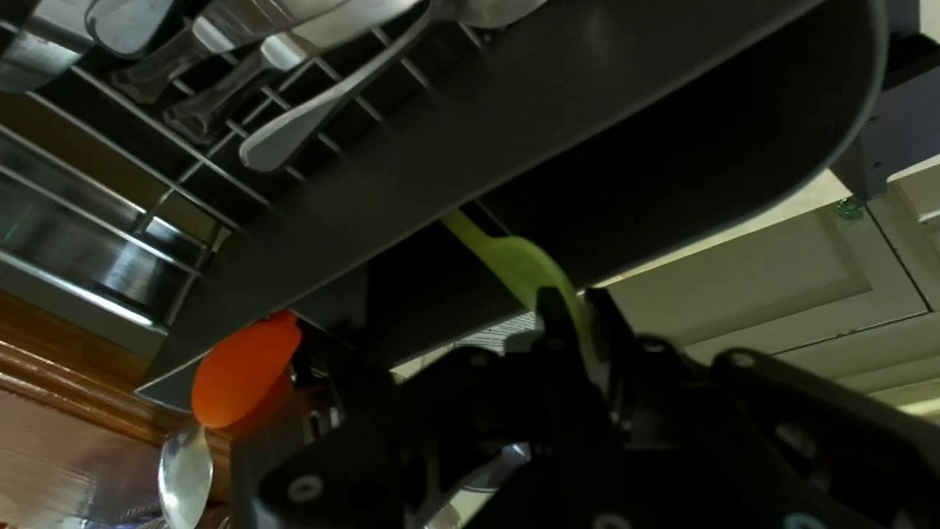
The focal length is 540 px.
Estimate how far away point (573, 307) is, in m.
0.16
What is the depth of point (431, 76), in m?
0.24
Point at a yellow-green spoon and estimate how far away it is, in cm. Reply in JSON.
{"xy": [520, 263], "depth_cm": 17.4}
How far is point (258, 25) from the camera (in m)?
0.18
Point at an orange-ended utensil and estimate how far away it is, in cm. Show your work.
Pixel: (243, 366)
Edge pixels: (194, 414), (295, 322)
Size in pixels = √((295 − 194)² + (414 − 322)²) = 137 px
Real size ≈ 4.9 cm
Depth = focal length × real size ÷ size in pixels = 540 × 4.9 ÷ 137 = 19.3 cm
